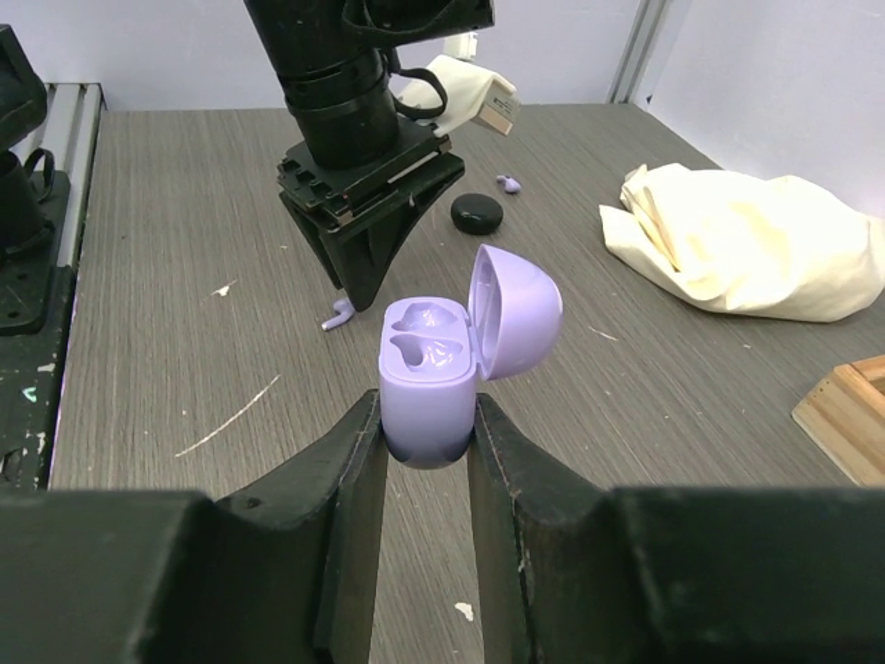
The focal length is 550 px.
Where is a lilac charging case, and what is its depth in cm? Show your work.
Pixel: (434, 342)
Edge pixels: (384, 429), (526, 261)
Span in pixels = sqrt((526 - 384)^2 + (429 - 261)^2) = 220 px
Physical span: about 4.7 cm
Distance from the camera = focal length * physical span / span in pixels = 550 * 4.7 / 220 = 11.8 cm
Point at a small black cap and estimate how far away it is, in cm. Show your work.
Pixel: (477, 215)
Edge pixels: (451, 214), (502, 214)
Span in pixels = 502 - 451 = 51 px
Physical span: about 4.7 cm
Distance from the camera = focal length * physical span / span in pixels = 550 * 4.7 / 51 = 50.7 cm
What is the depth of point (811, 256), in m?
0.44
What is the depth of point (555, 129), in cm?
69.7
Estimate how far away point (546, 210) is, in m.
0.55
